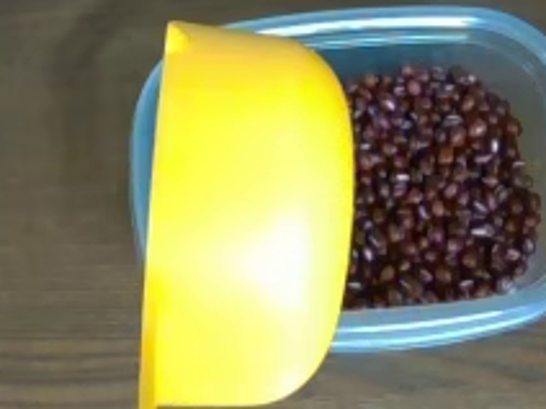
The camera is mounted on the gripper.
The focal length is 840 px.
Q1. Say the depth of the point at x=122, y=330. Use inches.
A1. 13.6 inches

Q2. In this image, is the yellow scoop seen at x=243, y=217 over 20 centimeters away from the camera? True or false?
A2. false

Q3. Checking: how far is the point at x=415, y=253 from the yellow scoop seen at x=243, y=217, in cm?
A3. 22.3 centimeters

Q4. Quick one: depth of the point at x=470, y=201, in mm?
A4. 326 millimeters

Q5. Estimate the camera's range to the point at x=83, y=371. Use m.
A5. 0.339 meters

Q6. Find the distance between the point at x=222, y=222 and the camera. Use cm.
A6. 10.1 centimeters

